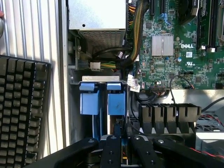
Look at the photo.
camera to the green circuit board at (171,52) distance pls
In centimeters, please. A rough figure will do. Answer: 29cm
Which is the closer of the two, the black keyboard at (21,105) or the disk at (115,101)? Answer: the disk
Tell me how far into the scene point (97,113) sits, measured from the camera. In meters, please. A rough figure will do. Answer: 0.17m
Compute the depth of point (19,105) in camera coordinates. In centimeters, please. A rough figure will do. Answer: 30cm
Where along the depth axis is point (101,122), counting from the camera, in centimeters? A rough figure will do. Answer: 21cm
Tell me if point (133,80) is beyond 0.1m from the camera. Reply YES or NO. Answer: YES
